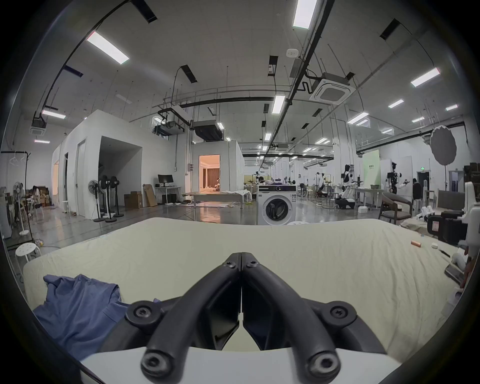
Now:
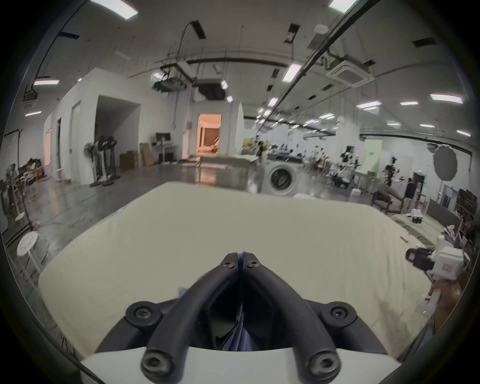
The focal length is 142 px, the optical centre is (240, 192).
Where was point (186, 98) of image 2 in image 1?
[185, 140]
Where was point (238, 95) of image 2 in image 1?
[235, 134]
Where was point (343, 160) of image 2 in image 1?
[345, 180]
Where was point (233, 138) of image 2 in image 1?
[234, 176]
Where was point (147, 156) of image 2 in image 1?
[151, 197]
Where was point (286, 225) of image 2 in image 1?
[256, 254]
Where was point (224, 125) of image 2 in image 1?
[223, 164]
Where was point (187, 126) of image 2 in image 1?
[188, 168]
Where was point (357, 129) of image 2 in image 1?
[353, 146]
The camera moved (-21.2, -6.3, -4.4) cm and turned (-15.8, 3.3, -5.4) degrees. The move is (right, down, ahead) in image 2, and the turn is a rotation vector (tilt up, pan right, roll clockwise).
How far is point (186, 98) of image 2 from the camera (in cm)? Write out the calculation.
Same point in image 1: (185, 140)
Lens distortion: too large to triangulate
Depth ≈ 530.8 cm
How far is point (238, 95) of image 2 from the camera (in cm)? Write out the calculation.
Same point in image 1: (235, 134)
Lens distortion: too large to triangulate
Depth ≈ 778.3 cm
